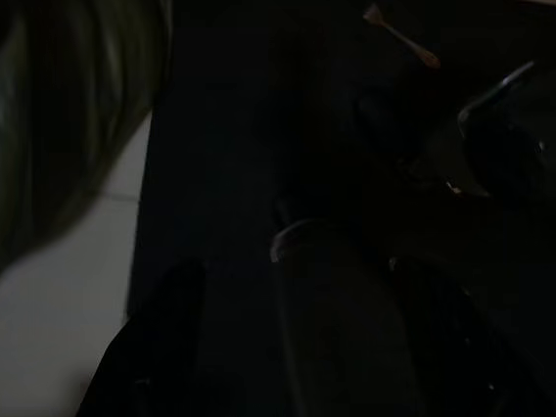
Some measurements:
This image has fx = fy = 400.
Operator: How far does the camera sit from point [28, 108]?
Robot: I'd say 34.7 centimetres.
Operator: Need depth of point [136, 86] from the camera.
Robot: About 52.2 centimetres.
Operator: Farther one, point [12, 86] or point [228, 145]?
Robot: Probably point [228, 145].
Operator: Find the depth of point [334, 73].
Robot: The camera is 61.5 centimetres from point [334, 73].
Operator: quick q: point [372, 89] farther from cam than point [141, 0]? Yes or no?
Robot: Yes
